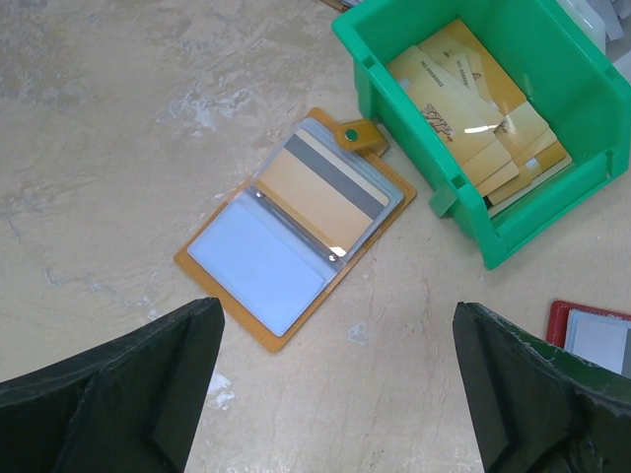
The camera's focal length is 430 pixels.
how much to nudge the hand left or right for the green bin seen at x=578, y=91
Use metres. 0.148 metres right
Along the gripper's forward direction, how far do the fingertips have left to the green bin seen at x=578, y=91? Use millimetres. 168 millimetres
